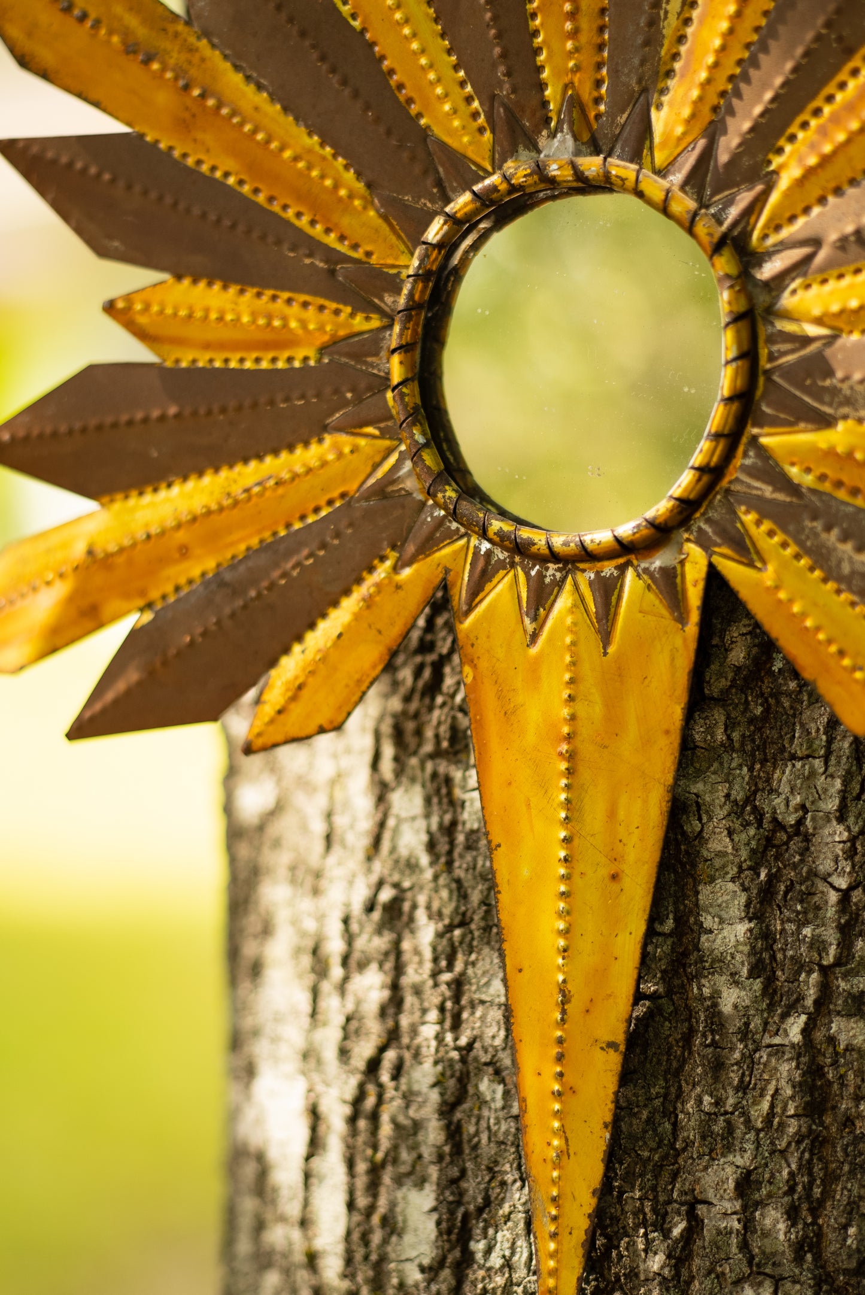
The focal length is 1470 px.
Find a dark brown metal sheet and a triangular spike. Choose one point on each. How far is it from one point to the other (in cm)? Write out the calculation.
Dark brown metal sheet: at (240, 622), depth ≈ 43.4 cm
Triangular spike: at (605, 599), depth ≈ 39.2 cm
Offset across the image ≈ 10.3 cm
Depth offset = 43.4 - 39.2 = 4.2 cm
Total distance = √(offset across the image² + depth offset²) = √(10.3² + 4.2²) = 11.1 cm
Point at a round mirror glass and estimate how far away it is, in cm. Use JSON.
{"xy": [583, 361], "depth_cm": 39.3}
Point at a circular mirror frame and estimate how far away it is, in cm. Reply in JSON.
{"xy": [433, 328], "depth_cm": 40.6}
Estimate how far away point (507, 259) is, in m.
0.394
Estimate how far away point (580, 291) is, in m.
0.389
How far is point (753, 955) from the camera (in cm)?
41.4
